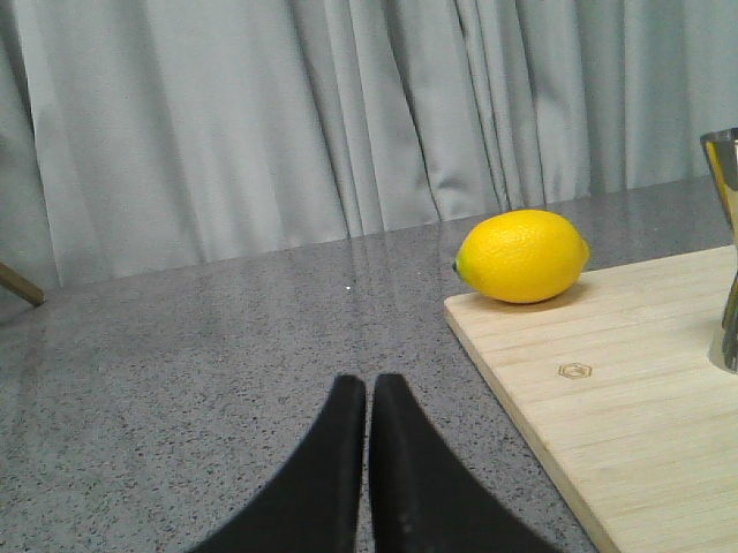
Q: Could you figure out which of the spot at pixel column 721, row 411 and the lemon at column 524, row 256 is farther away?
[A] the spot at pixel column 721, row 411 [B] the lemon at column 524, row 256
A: [B]
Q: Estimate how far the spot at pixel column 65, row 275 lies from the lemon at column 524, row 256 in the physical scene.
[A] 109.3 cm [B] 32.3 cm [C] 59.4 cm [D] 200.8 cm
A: [C]
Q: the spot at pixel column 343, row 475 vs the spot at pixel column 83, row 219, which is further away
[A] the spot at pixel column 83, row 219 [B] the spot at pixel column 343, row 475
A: [A]
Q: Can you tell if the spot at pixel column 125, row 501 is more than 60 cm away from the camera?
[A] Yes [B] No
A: [B]
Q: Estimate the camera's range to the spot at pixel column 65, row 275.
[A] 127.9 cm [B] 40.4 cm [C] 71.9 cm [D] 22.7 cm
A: [C]
